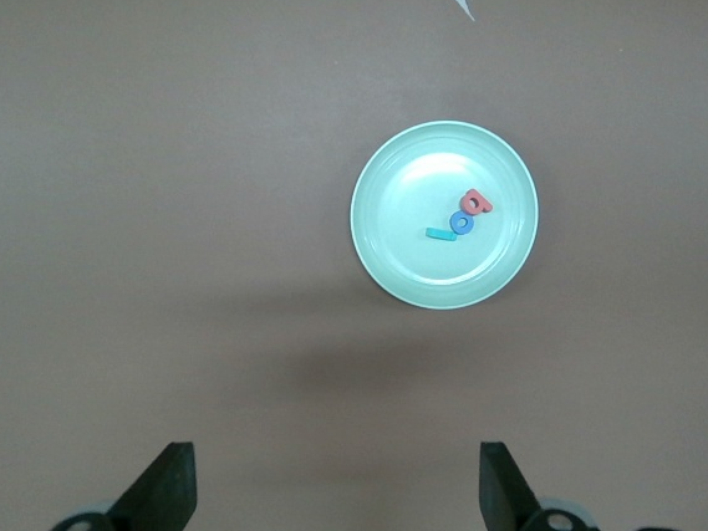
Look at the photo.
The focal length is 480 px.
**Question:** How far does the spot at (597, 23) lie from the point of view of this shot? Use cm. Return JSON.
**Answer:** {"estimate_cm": 49.7}

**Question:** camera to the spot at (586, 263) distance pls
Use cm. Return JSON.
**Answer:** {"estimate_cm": 53.6}

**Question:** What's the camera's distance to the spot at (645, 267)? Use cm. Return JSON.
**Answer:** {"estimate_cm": 53.6}

